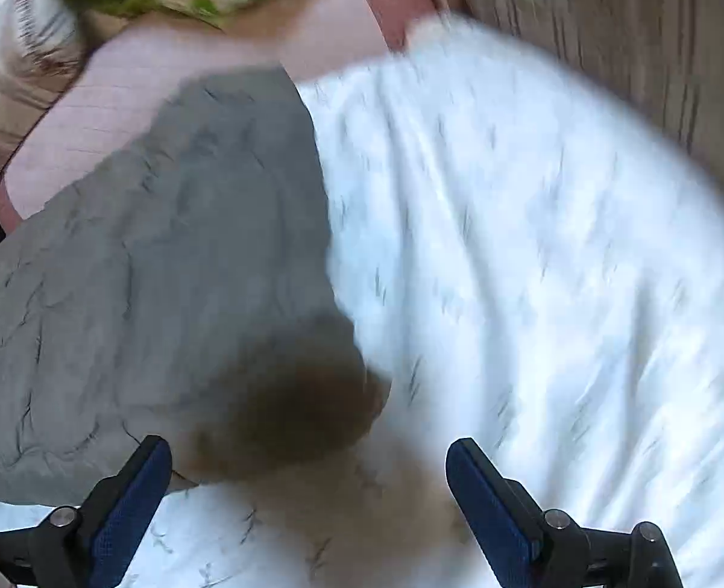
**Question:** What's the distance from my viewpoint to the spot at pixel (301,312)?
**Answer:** ~0.147 m

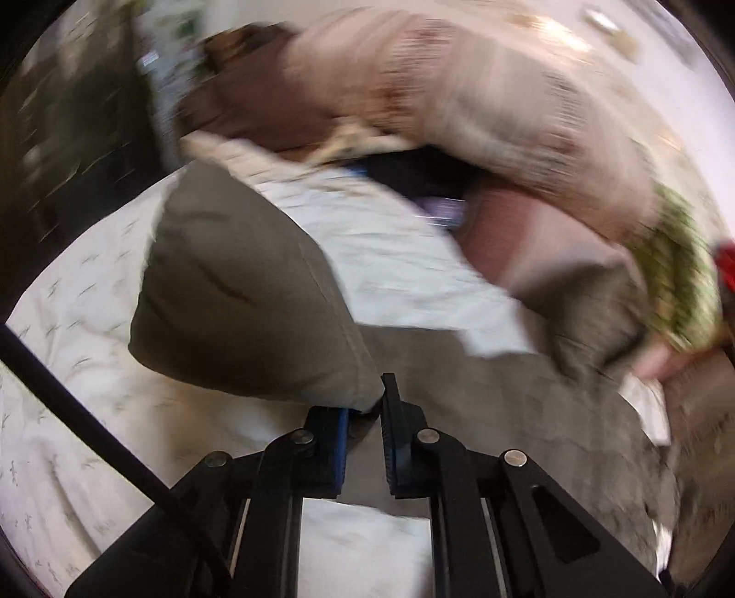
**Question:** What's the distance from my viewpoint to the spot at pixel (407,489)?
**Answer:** ~0.063 m

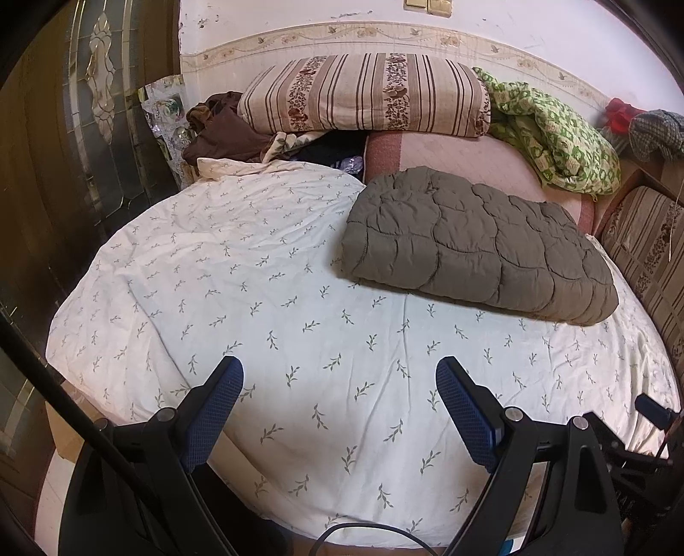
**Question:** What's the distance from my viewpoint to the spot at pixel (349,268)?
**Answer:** ~0.375 m

